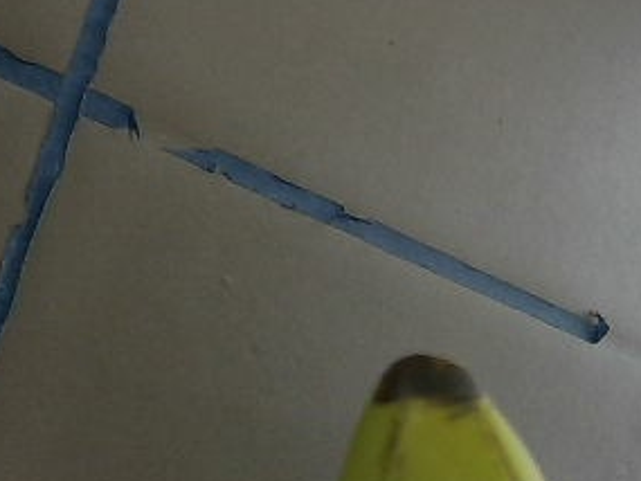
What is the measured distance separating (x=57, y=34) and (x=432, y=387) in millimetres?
258

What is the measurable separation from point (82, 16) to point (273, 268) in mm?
119

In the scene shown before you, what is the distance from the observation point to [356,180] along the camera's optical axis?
0.435 metres

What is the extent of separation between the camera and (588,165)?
1.736 feet

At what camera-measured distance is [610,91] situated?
541mm

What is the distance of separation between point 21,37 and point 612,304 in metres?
0.334

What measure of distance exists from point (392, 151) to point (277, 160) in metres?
0.060

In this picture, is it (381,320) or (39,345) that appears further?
(381,320)

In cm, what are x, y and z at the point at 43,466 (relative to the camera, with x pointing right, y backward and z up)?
(-9.1, -35.4, -7.5)

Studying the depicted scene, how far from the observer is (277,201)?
1.349 feet

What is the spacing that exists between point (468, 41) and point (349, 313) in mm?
140

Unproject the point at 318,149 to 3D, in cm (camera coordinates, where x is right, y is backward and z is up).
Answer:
(-0.1, -42.2, 3.7)

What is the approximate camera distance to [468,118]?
47.6 centimetres

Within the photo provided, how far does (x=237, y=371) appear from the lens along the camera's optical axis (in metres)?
0.401

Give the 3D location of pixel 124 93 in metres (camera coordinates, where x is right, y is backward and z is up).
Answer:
(-0.069, -0.369, 0.052)

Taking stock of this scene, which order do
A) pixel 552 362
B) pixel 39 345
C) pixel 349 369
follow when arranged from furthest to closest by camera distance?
pixel 552 362, pixel 349 369, pixel 39 345

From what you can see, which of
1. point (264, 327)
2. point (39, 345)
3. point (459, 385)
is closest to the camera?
point (459, 385)

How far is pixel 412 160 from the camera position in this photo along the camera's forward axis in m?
0.454

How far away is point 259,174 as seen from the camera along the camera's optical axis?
1.330 feet

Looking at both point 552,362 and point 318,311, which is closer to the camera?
point 318,311

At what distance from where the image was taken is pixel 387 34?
0.444m

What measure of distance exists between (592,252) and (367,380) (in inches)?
6.31

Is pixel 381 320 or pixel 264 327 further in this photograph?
pixel 381 320
